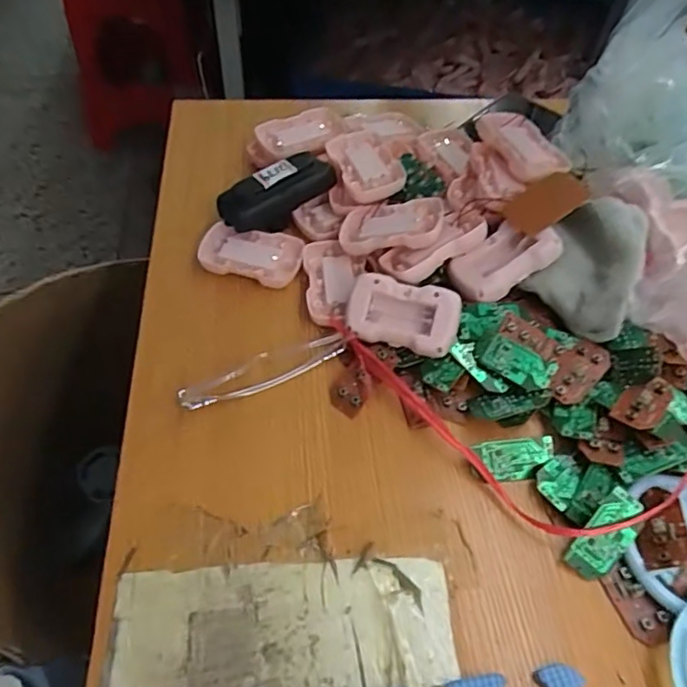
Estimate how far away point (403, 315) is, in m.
0.432
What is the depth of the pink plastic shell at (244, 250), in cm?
50.5
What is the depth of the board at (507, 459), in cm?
41.0
